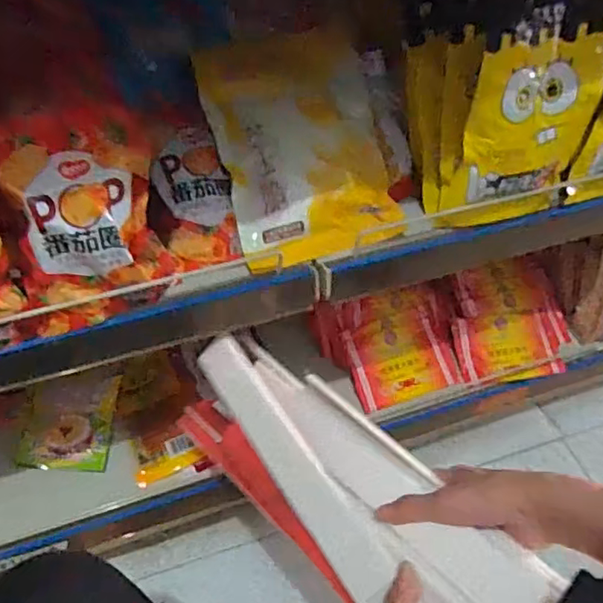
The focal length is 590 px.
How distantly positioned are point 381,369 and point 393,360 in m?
0.023

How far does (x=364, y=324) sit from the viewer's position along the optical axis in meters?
0.875

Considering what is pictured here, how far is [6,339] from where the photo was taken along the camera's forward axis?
49.0 cm

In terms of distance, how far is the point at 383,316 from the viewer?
0.888m

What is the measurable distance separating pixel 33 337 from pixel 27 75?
23.1 centimetres

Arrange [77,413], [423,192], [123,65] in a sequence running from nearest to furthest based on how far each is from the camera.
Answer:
[123,65] → [423,192] → [77,413]

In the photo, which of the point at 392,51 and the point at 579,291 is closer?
the point at 392,51

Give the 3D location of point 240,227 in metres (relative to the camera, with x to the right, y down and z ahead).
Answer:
(-0.061, -0.070, 0.578)

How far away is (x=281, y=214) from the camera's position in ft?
1.910

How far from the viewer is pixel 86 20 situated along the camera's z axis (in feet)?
1.771

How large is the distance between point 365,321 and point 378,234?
28.6cm

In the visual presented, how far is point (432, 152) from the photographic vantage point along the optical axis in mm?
617

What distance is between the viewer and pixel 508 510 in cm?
40.7

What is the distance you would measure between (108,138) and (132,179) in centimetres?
3.4

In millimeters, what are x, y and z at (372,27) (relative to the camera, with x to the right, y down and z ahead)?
(72, -287, 673)

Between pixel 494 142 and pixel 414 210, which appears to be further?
pixel 414 210

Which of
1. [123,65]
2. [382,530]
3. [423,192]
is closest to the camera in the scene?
[382,530]

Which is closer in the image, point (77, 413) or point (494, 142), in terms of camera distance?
point (494, 142)

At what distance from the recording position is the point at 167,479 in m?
0.724

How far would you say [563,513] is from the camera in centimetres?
38.5

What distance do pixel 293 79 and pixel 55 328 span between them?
1.081 feet

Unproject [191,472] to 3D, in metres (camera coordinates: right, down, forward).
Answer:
(-0.142, 0.220, 0.731)

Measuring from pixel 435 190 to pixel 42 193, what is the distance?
37.9 cm
